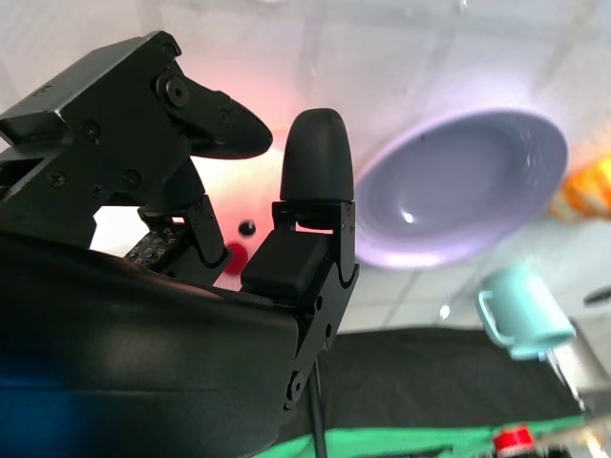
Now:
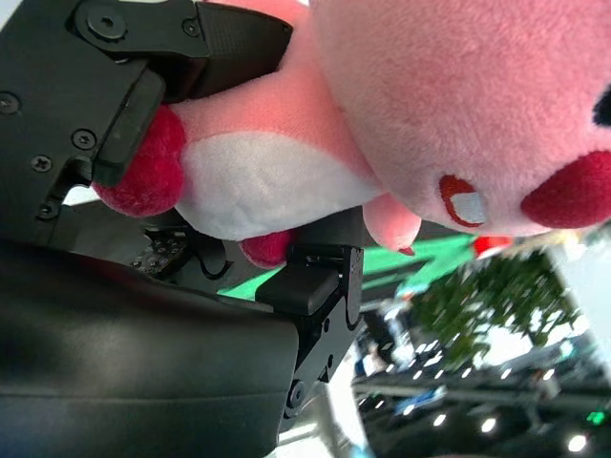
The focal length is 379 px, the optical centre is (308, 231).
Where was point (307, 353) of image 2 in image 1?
on the gripper
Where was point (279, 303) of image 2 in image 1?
on the gripper
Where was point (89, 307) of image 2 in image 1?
on the gripper
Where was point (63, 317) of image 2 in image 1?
on the gripper
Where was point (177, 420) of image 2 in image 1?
on the gripper
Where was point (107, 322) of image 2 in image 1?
on the gripper
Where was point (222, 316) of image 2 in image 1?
on the gripper
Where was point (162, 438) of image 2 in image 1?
on the gripper
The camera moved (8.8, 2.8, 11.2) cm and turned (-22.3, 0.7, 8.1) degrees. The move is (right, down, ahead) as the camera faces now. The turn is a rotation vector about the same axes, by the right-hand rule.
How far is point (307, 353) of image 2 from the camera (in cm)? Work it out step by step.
In image 1: it moves with the camera, so can't triangulate
Depth by eye ≈ 10.8 cm
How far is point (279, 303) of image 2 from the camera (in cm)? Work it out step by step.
In image 1: it moves with the camera, so can't triangulate
Depth by eye ≈ 11.1 cm
